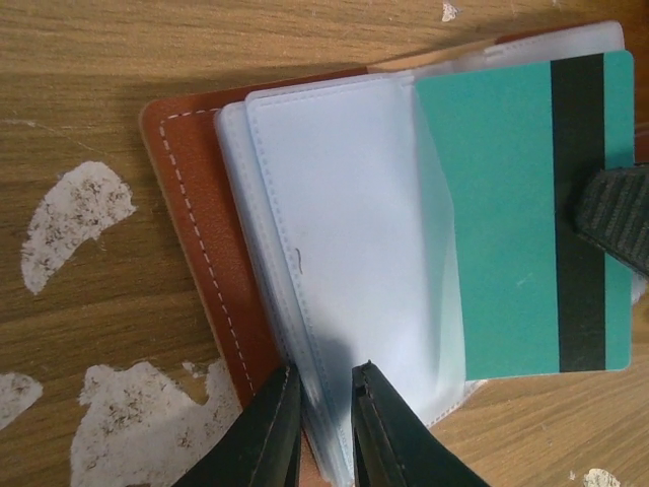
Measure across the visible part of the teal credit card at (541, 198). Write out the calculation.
Physical size ~ 8.3 cm
Edge pixels: (523, 66), (565, 370)
Apparent size = sqrt((565 - 523)**2 + (370 - 66)**2) = 307 px
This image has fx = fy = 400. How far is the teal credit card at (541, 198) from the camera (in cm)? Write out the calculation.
Distance = focal length * physical size / apparent size = 400 * 8.3 / 307 = 10.8 cm
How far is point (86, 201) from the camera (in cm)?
7.8
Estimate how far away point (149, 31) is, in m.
0.08
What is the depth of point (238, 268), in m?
0.09
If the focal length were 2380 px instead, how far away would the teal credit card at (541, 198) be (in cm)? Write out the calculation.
Distance = focal length * physical size / apparent size = 2380 * 8.3 / 307 = 64.3 cm
